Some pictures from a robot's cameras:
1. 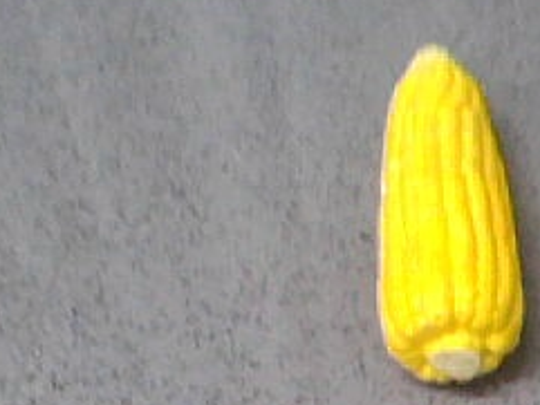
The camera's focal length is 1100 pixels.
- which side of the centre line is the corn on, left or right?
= right
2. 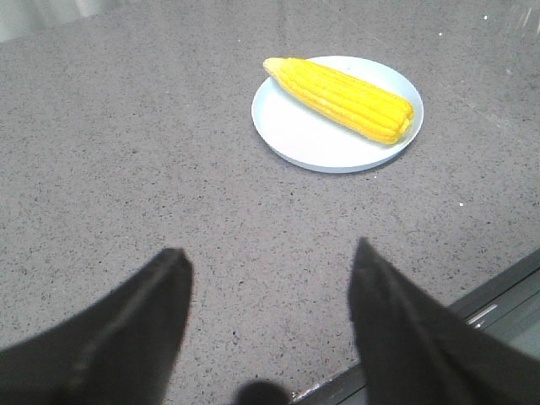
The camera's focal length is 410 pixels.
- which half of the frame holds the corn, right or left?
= right
